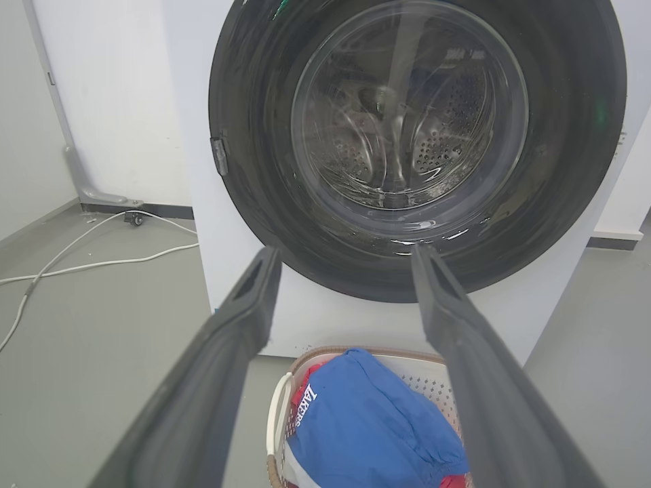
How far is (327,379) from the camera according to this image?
50.5cm

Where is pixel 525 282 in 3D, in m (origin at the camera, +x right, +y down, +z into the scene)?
(0.327, 0.064, 0.520)

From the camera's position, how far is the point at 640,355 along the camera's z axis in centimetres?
71.1

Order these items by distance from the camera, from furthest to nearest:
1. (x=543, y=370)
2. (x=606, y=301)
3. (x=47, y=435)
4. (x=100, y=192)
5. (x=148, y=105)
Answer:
(x=100, y=192), (x=148, y=105), (x=606, y=301), (x=543, y=370), (x=47, y=435)

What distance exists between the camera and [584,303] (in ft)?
2.833

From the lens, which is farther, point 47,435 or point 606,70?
point 47,435

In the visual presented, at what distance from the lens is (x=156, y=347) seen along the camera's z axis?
75.1 cm

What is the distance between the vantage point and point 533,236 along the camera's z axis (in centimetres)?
42.8

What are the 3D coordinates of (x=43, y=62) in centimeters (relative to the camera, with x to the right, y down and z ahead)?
(-82.6, -53.3, 97.8)

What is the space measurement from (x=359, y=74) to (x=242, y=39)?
0.146m

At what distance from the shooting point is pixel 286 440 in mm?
463

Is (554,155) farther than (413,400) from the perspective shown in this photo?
No

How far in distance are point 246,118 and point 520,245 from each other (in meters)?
0.398

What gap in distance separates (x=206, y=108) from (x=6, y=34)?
2.934 feet

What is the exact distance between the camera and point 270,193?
462mm

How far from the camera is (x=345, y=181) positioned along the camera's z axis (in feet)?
1.669

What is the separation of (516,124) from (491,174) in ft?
0.264
